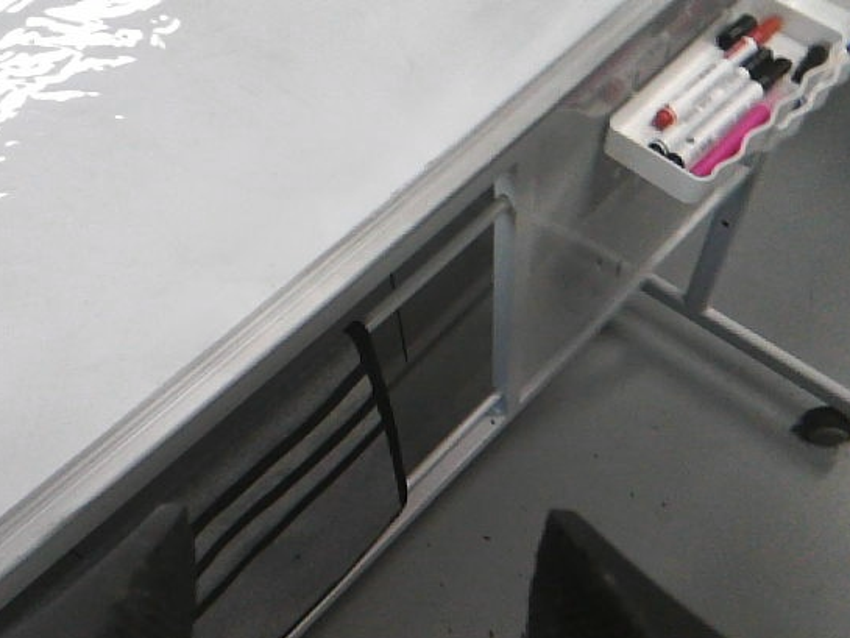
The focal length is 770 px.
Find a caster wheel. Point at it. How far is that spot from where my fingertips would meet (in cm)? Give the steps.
Where the fingertips would meet: pixel (363, 561), depth ≈ 11.6 cm
Caster wheel: pixel (822, 423), depth ≈ 115.0 cm
Forward = object depth - fingertip depth = 115.0 - 11.6 = 103.4 cm
Right of the fingertips ≈ 67.7 cm
Down from the fingertips ≈ 8.6 cm
Distance = √(forward² + right² + down²) = √(103.4² + 67.7² + 8.6²) = 123.9 cm
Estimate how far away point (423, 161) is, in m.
0.373
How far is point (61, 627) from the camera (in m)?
0.078
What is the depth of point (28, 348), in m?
0.296
